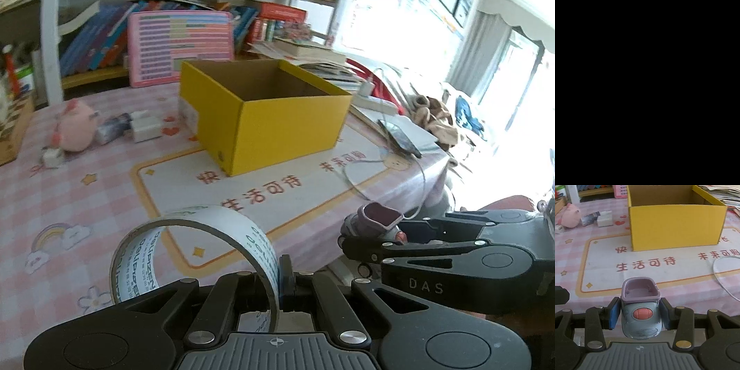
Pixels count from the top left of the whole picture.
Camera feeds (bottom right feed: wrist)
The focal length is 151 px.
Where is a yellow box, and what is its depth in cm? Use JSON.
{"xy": [676, 228], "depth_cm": 33.3}
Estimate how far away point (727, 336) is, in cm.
5.5
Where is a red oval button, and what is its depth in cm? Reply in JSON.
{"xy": [641, 312], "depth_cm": 11.9}
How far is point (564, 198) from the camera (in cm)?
69.6
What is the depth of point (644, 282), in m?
0.142
